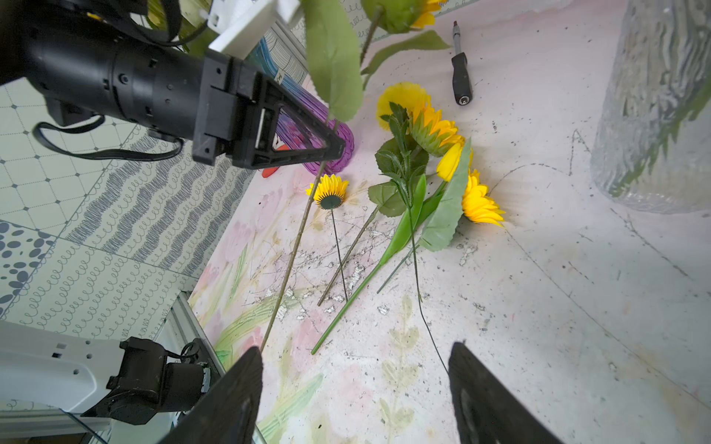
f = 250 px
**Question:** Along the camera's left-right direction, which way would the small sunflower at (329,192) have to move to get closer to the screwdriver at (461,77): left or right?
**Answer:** Right

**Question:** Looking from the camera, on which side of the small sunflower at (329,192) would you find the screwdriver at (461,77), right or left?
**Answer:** Right

